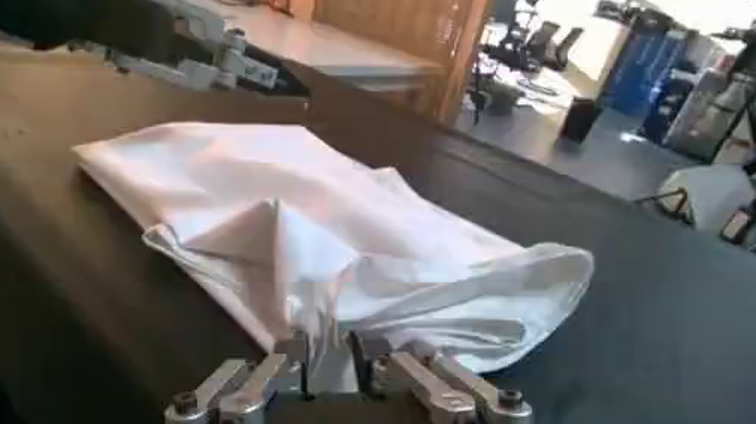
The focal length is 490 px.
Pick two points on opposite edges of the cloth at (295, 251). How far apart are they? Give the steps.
Actual span ≈ 29.8 cm
Opposite edges: (79, 157), (527, 353)
Apparent span = √((527 − 79)² + (353 − 157)²) = 489 px
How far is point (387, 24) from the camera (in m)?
1.558
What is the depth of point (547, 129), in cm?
493.0
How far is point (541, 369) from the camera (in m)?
0.268
